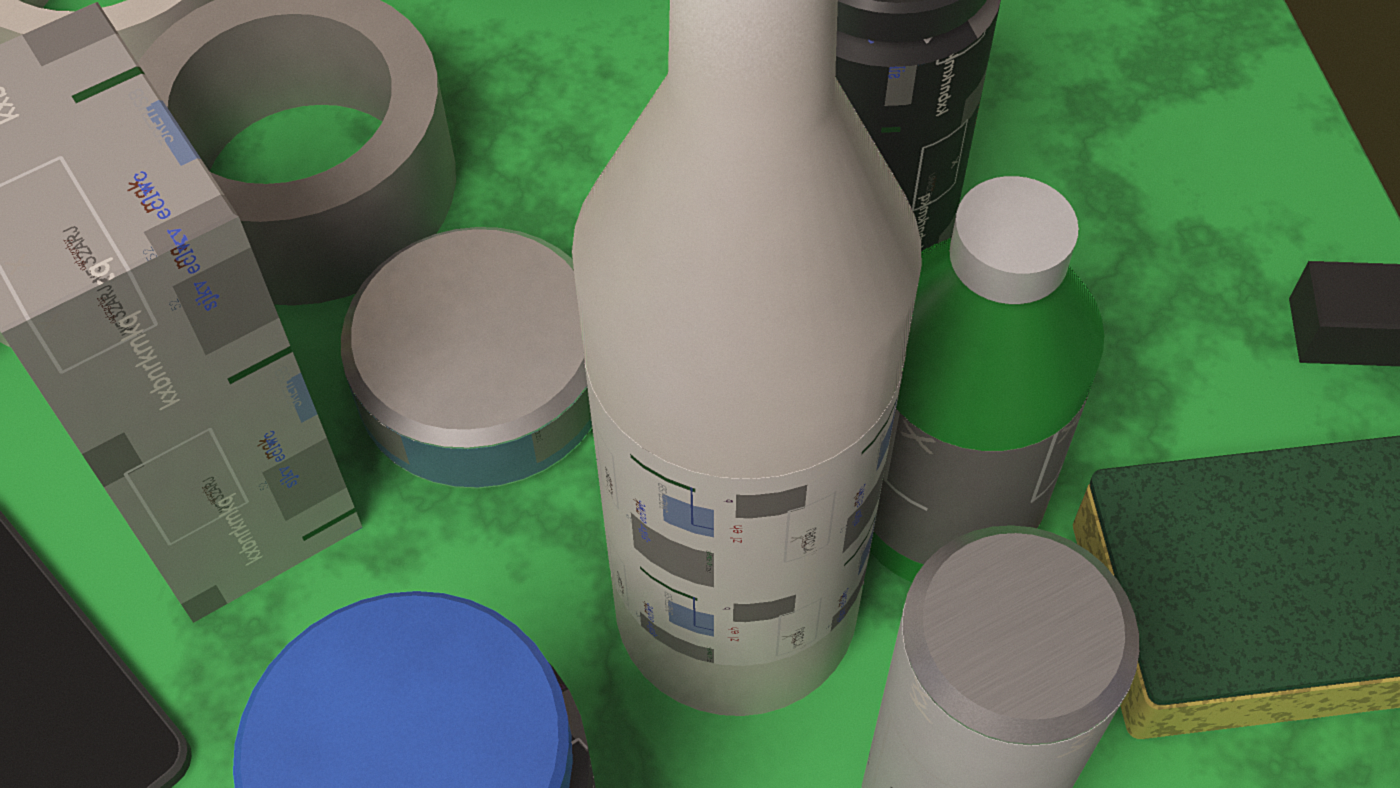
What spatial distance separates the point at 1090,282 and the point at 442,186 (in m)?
0.23

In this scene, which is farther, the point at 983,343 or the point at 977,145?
the point at 977,145

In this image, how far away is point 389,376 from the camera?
52.4 cm

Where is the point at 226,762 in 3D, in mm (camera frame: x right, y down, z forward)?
(-141, 110, 496)

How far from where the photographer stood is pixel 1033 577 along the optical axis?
1.241 ft

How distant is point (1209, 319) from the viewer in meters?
0.57

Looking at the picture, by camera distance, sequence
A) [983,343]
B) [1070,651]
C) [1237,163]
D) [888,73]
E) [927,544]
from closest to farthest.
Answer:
[1070,651] → [983,343] → [888,73] → [927,544] → [1237,163]

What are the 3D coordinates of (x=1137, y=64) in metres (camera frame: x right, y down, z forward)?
(0.167, -0.126, 0.636)

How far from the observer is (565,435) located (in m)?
0.53

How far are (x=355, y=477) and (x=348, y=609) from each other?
0.19 meters

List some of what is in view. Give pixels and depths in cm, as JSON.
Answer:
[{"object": "can", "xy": [470, 357], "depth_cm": 52.8}]

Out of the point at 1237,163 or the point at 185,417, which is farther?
the point at 1237,163

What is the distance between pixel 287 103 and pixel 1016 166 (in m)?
0.27

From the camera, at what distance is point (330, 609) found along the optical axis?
52.1 centimetres

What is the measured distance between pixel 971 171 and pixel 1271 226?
0.11 metres

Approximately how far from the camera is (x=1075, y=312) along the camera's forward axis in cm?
43.1

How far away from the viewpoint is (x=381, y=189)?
551 mm

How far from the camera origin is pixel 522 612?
520 millimetres
